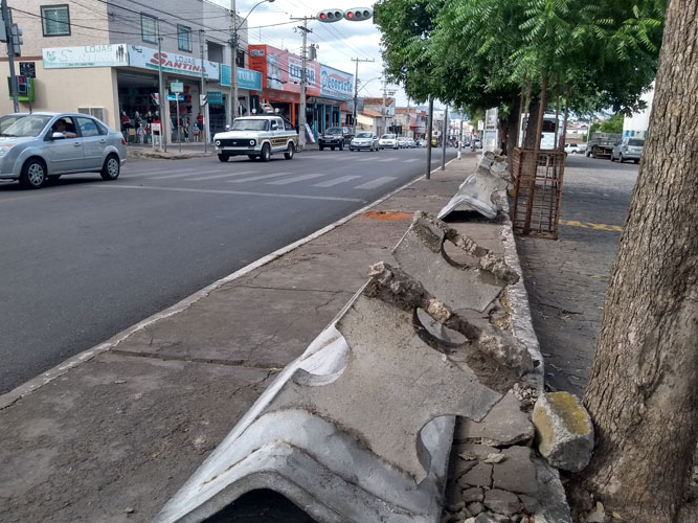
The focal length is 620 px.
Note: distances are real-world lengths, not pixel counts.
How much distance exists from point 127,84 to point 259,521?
41382mm

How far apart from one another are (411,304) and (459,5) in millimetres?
5946

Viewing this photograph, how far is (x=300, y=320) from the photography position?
4.93m

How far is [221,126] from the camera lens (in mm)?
45821

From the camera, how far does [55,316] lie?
4.99 metres

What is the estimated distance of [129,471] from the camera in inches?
111

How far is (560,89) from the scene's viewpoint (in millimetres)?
9977

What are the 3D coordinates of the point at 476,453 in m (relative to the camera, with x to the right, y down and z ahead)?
(0.61, 0.91, 2.97)

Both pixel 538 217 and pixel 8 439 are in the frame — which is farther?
pixel 538 217

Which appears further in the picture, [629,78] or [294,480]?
[629,78]

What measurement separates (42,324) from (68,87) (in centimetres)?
3336

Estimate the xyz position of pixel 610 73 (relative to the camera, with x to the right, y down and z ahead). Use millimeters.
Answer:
(3899, -2800, 9349)

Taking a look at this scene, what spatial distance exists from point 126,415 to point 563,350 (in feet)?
10.1

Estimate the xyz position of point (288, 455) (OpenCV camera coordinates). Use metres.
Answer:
(-0.21, 0.68, 2.18)

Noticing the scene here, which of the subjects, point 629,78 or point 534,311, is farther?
point 629,78

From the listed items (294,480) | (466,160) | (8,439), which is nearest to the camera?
(294,480)

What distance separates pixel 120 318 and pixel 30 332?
0.67 meters

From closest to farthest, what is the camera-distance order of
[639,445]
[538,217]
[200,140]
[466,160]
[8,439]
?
1. [639,445]
2. [8,439]
3. [538,217]
4. [466,160]
5. [200,140]

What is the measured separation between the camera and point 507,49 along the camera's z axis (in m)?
8.32

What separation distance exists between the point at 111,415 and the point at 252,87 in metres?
45.3

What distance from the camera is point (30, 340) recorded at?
447 centimetres

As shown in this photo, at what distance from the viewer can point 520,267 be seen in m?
6.85

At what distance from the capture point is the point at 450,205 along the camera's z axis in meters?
9.51
